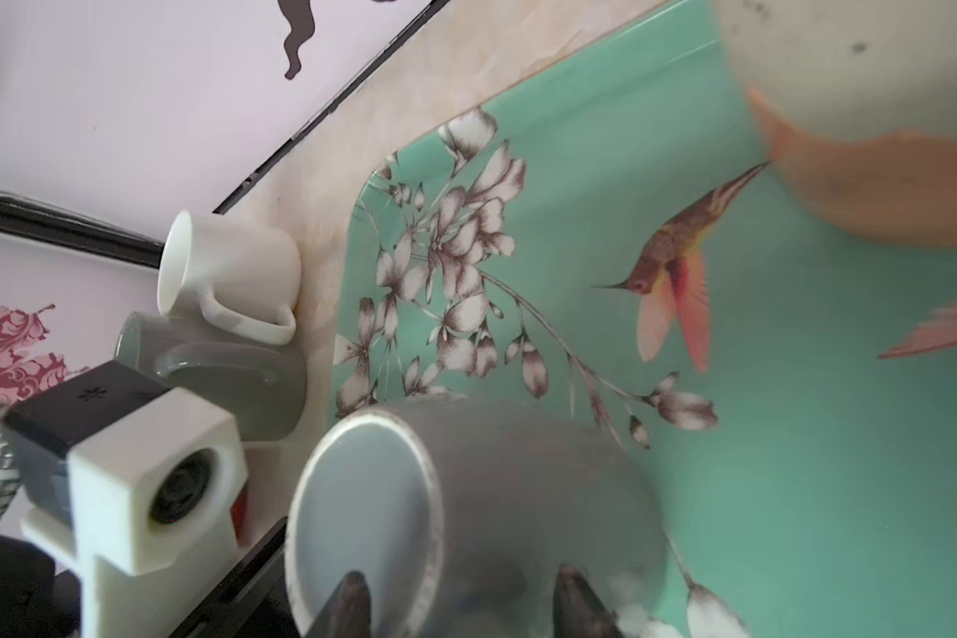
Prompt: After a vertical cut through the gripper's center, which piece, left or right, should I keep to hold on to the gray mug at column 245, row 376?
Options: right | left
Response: left

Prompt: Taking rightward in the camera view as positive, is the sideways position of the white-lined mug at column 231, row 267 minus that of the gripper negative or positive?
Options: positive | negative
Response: negative

